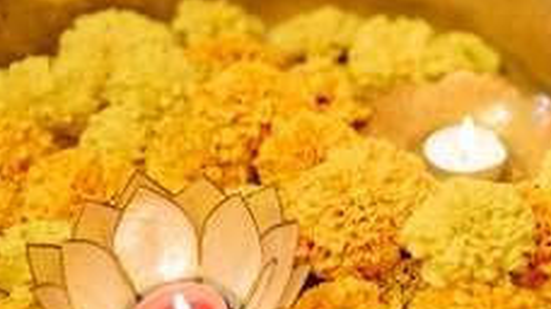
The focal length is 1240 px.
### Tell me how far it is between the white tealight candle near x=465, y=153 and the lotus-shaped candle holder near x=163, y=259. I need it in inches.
5.9 inches

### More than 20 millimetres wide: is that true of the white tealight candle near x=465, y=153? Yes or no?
yes

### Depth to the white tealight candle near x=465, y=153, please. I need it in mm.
591 millimetres

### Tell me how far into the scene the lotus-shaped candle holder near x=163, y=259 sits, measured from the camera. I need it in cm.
53.8 centimetres

